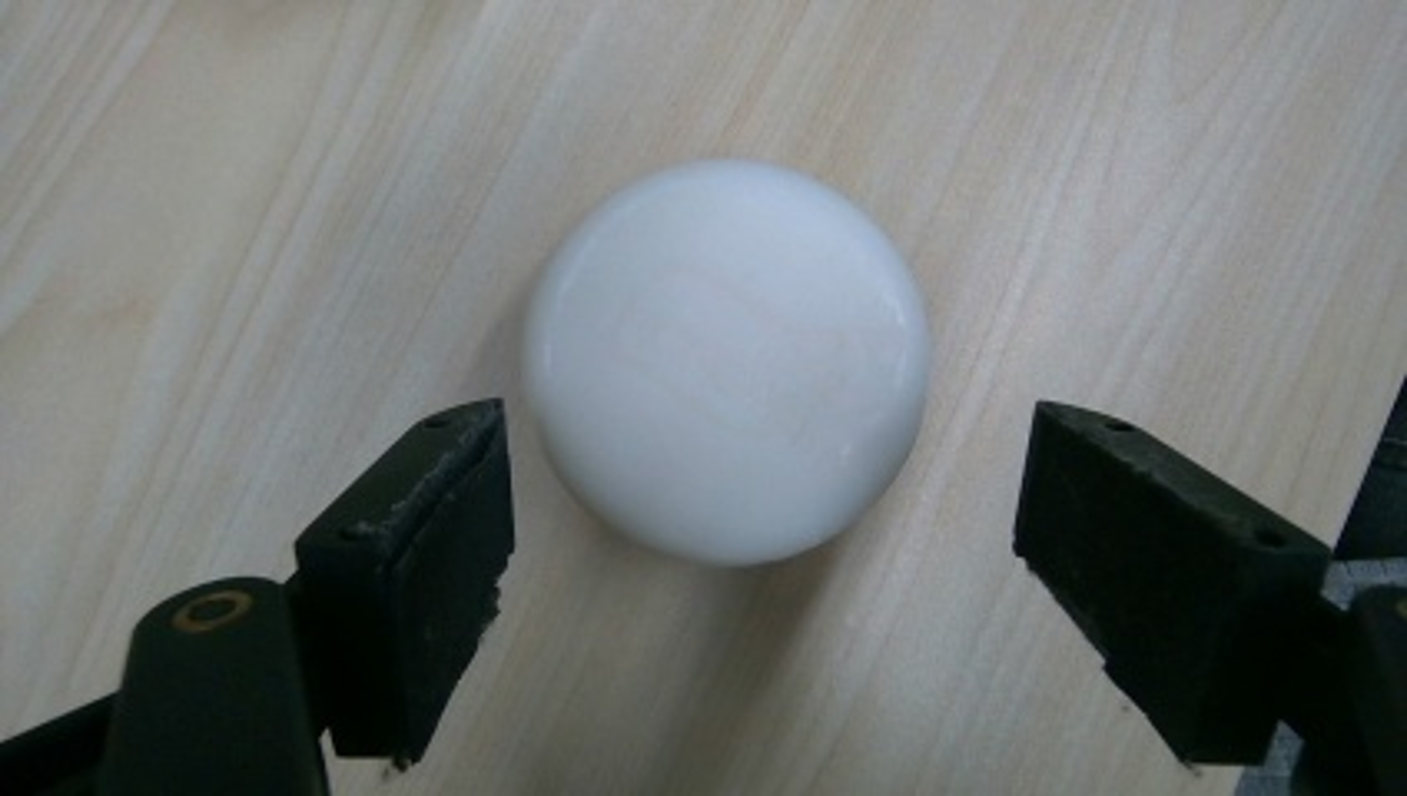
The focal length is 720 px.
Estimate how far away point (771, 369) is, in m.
0.108
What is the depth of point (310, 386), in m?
0.140
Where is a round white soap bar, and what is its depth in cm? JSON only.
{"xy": [725, 356], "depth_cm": 10.8}
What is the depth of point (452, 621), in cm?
7.7
